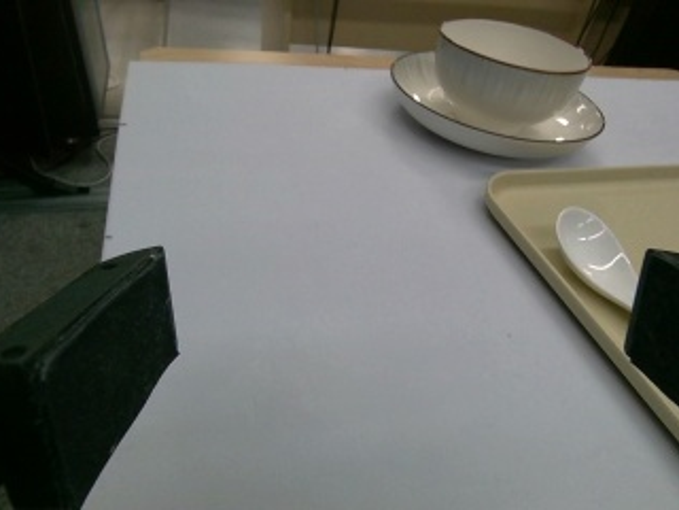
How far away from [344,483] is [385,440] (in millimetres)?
23

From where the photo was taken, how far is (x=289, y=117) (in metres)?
0.37

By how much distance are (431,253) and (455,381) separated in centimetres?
8.4

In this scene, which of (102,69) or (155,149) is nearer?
(155,149)

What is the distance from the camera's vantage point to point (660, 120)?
468mm

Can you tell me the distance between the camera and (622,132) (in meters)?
0.43

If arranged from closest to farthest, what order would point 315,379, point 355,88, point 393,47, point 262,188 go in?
point 315,379 < point 262,188 < point 355,88 < point 393,47

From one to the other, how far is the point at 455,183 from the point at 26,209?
1.33m

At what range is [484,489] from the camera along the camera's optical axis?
0.17 metres

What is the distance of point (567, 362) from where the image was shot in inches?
8.42

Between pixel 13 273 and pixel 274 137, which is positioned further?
pixel 13 273

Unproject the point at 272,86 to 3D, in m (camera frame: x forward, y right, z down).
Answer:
(0.411, -0.059, -0.151)

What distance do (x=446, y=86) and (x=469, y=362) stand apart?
23.0 cm

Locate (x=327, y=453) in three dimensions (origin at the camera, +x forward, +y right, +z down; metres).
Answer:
(0.170, -0.004, 0.074)

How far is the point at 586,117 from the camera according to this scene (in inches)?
14.84

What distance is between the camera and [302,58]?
0.53 meters

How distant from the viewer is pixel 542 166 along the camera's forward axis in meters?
0.35

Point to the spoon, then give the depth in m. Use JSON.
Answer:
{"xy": [595, 253], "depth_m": 0.253}
